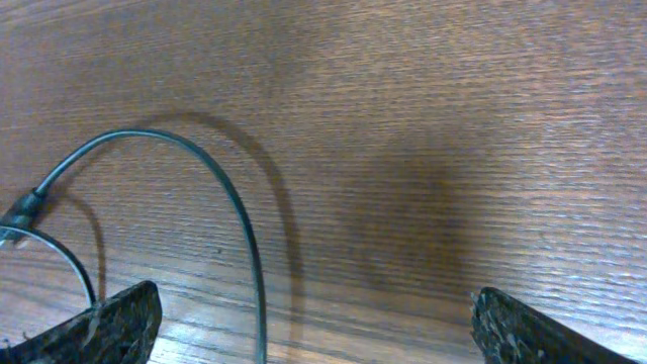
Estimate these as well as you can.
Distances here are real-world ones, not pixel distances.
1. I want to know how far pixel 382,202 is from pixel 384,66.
52 mm
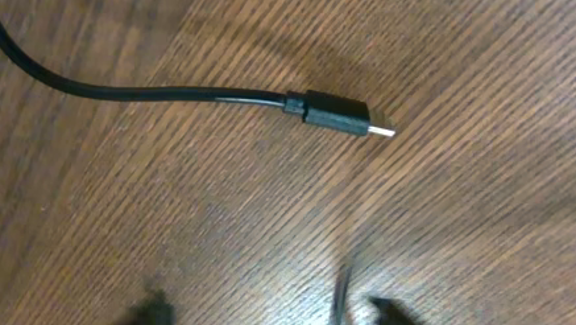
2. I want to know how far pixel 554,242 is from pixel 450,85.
53 mm
